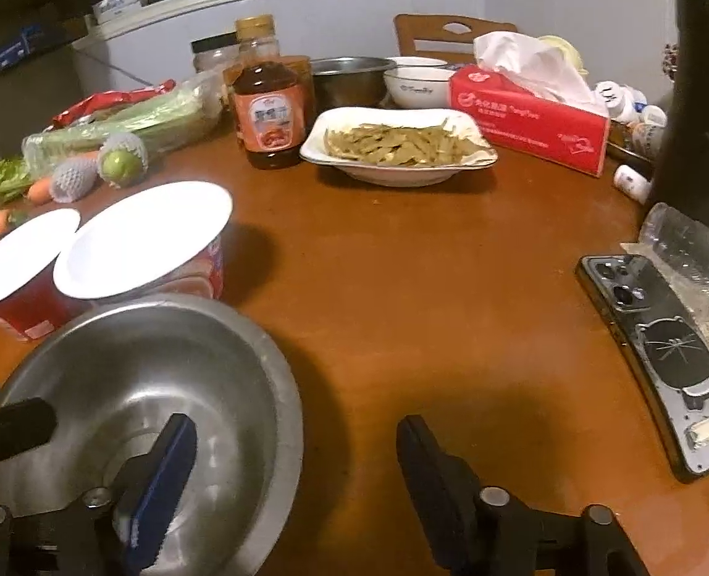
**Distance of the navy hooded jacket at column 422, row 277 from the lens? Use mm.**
No navy hooded jacket in view, so I can't say.

**Estimate the camera's range to point column 410, row 335. Use mm.**
about 193 millimeters

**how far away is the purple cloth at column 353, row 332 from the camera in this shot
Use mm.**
I don't see any purple cloth in this image.

